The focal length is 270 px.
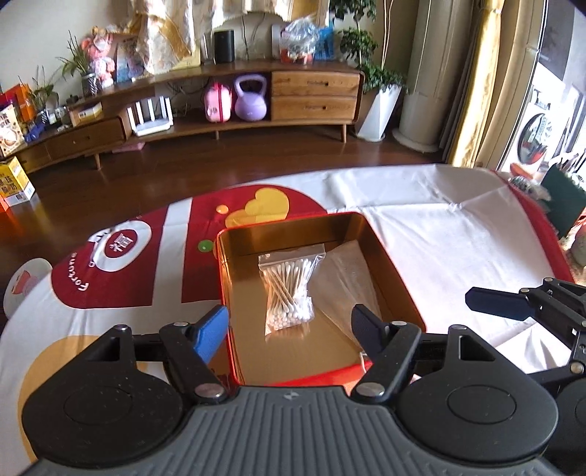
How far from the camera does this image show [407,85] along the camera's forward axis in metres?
1.437

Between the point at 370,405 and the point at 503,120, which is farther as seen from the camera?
the point at 503,120

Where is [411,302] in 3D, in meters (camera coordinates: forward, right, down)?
(0.248, 0.121, 0.058)

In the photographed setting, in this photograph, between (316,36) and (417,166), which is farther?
(316,36)

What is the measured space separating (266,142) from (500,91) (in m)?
1.518

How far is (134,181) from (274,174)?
0.771 metres

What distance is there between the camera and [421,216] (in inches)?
16.83

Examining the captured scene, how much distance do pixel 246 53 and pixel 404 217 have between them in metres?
1.549

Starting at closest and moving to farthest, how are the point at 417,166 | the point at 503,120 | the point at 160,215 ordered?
the point at 160,215, the point at 417,166, the point at 503,120

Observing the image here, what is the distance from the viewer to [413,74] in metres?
1.366

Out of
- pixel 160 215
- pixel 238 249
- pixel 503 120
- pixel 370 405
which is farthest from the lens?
pixel 503 120

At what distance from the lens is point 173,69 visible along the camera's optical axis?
1.248 m

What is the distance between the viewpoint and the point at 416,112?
149.2cm

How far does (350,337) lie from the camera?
10.65 inches

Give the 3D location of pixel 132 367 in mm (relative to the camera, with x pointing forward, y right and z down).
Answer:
(64, -46, 36)

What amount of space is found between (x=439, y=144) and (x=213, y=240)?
180.5 cm

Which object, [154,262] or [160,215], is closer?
[154,262]

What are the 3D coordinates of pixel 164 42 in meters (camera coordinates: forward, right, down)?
(1.109, -0.702, -1.129)

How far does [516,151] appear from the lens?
1.361 meters

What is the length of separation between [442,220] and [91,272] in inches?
22.46

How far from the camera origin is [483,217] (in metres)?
0.427

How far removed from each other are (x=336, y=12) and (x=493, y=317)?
161.5cm

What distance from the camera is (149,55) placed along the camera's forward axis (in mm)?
1122
